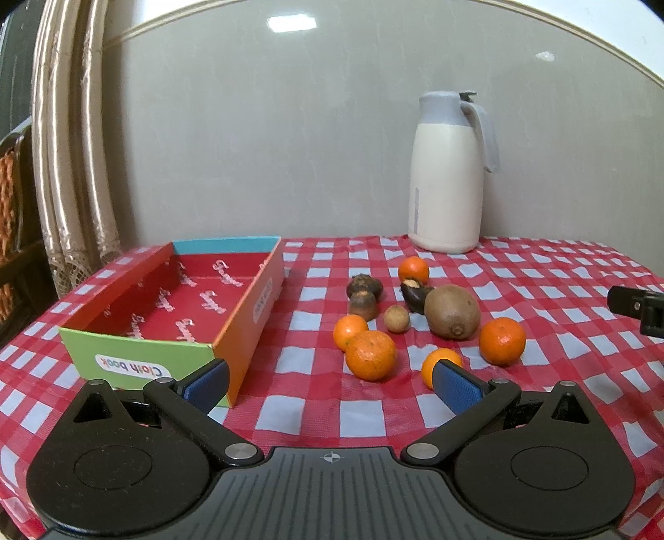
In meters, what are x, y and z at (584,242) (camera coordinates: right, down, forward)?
(0.597, -0.104, 0.549)

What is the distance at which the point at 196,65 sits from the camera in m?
0.481

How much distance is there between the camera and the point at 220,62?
480 mm

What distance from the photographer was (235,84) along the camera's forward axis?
0.502 metres

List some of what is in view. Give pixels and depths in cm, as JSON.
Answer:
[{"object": "cream thermos jug", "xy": [446, 175], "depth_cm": 43.4}, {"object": "red checked tablecloth", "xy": [324, 420], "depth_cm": 19.9}, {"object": "brown kiwi", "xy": [452, 312], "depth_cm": 26.1}, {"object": "tan longan", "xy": [396, 319], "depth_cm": 28.5}, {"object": "shallow cardboard box", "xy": [174, 366], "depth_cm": 19.0}, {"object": "largest orange", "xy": [370, 354], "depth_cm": 22.1}]

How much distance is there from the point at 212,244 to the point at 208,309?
0.356 ft

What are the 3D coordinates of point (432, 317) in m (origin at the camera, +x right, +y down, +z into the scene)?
(0.092, 0.028, 0.274)

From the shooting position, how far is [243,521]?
0.131ft

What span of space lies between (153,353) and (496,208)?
2.103 feet

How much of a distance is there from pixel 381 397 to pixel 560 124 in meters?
0.690

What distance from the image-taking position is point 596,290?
34.2cm

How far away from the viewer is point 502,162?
1.744 ft

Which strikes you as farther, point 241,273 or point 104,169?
point 104,169

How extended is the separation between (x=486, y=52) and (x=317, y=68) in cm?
34.8

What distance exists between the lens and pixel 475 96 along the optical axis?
482mm

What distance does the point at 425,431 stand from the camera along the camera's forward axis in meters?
0.185

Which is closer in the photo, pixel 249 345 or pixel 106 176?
pixel 249 345

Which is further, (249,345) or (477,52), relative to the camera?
(477,52)
